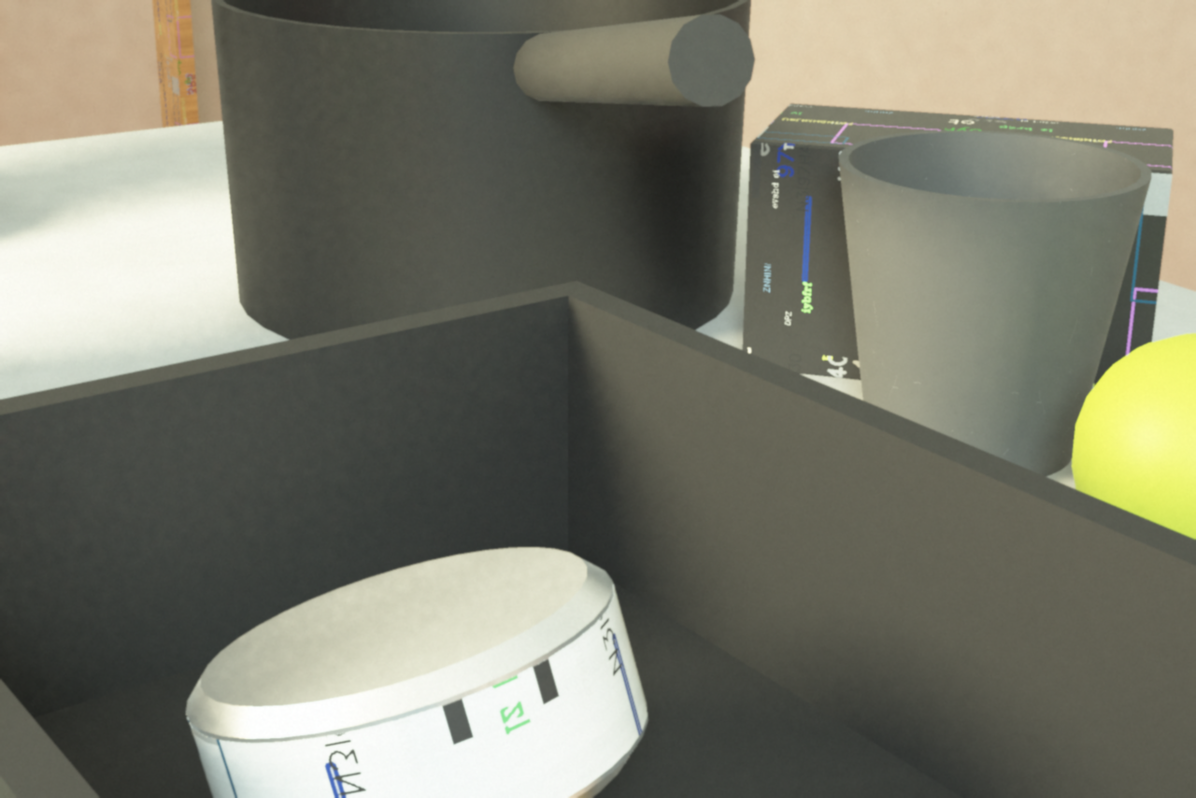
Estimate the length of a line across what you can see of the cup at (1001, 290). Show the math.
Actual size ≈ 7.9 cm
Endpoints: (848, 247), (1110, 321)
Size in the image = √((1110 − 848)² + (321 − 247)²) = 272 px
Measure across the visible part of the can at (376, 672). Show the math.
Actual size ≈ 8.4 cm
Endpoints: (203, 672), (637, 672)
Size in the image = 637 − 203 = 434 px
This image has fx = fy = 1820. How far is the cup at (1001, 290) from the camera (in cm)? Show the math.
Distance from the camera = focal length × actual size / size in the image = 1820 × 7.9 / 272 = 52.9 cm
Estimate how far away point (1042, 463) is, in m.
0.539
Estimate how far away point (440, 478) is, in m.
0.452
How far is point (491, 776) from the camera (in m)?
0.316
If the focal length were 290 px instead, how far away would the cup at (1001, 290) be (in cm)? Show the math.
Distance from the camera = focal length × actual size / size in the image = 290 × 7.9 / 272 = 8.4 cm
